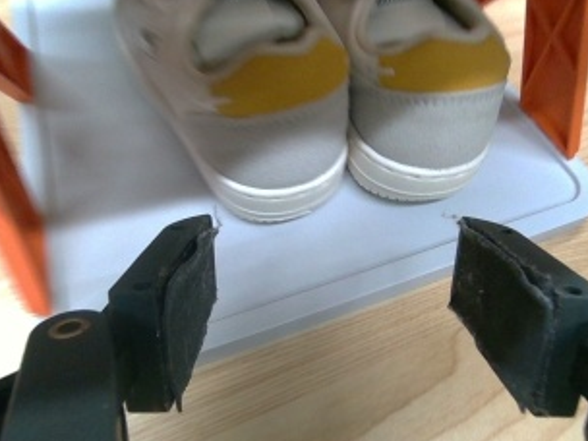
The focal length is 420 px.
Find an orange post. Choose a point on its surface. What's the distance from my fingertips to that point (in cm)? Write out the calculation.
Where the fingertips would meet: pixel (329, 250), depth ≈ 11.4 cm
Orange post: pixel (554, 62), depth ≈ 19.4 cm
Ahead = object depth - fingertip depth = 19.4 - 11.4 = 8.0 cm
Right of the fingertips ≈ 11.1 cm
Down from the fingertips ≈ -8.2 cm
Straight-line distance = √(ahead² + right² + down²) = √(8.0² + 11.1² + (-8.2)²) = 16.0 cm
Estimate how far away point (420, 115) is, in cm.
14.3
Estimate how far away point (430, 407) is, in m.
0.147
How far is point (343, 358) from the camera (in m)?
0.154
